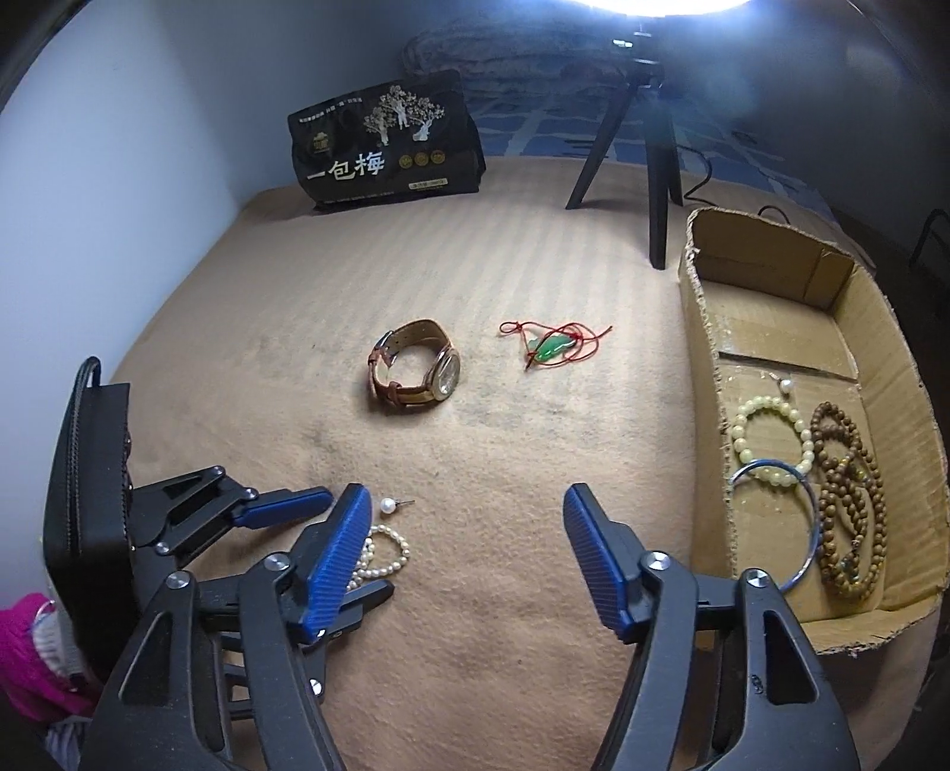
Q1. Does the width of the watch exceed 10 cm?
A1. No.

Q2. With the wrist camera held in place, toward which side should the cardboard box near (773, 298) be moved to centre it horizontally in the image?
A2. Left.

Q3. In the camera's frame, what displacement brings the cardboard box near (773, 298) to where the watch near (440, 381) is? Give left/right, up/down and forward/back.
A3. Left 25.9 cm, down 6.9 cm, forward 0.7 cm.

